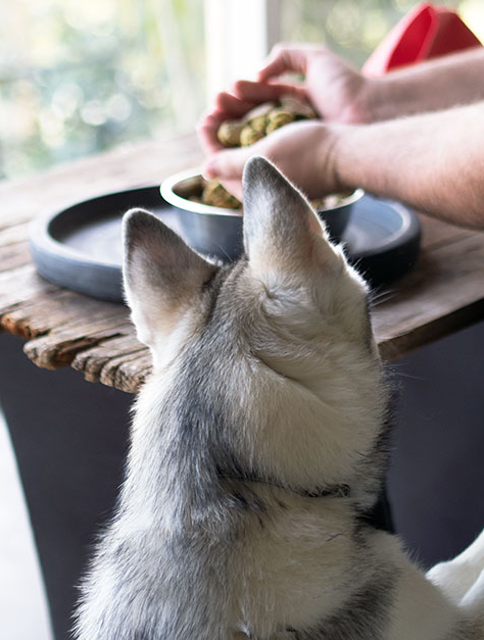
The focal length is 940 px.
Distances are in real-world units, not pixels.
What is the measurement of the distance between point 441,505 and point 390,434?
2.19 ft

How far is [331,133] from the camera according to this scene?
126 cm

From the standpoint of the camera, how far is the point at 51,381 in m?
1.33

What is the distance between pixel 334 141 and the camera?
1253mm

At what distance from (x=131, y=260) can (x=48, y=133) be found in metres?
2.35

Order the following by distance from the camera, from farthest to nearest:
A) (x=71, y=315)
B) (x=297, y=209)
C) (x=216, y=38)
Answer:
(x=216, y=38)
(x=71, y=315)
(x=297, y=209)

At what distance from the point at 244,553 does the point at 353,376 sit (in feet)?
0.68

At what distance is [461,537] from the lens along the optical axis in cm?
165

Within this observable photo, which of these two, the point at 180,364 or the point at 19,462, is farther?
the point at 19,462

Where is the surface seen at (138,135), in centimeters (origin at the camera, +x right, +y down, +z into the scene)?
(-38, -67, 342)

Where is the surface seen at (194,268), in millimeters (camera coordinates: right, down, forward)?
(-51, -55, 1008)

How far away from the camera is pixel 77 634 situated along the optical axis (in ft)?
3.45

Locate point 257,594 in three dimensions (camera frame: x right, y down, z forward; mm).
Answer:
(15, 257, 881)

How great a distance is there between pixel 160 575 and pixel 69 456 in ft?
1.65

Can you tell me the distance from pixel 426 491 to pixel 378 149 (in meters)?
0.69

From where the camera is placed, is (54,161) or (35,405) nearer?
(35,405)

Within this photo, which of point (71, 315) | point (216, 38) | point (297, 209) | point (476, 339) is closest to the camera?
point (297, 209)

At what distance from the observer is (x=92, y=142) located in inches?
131

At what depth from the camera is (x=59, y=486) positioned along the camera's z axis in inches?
55.0

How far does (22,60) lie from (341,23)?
1.35 metres

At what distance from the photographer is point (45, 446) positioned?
1384 mm

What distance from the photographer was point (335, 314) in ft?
3.11
